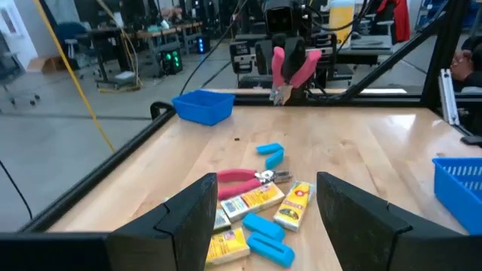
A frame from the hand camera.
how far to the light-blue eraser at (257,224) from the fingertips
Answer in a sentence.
The light-blue eraser at (257,224) sits 9.1 in from the gripper's fingertips.
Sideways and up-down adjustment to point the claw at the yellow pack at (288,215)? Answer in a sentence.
Relative to where the gripper currently aims, the yellow pack at (288,215) lies 2.0 in to the right and 6.1 in down.
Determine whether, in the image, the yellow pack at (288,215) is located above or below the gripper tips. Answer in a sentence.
In the image, the yellow pack at (288,215) is below the gripper tips.
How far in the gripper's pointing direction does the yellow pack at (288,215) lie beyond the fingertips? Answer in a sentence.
In the pointing direction, the distance still to close between the jaws and the yellow pack at (288,215) is 7.0 in.
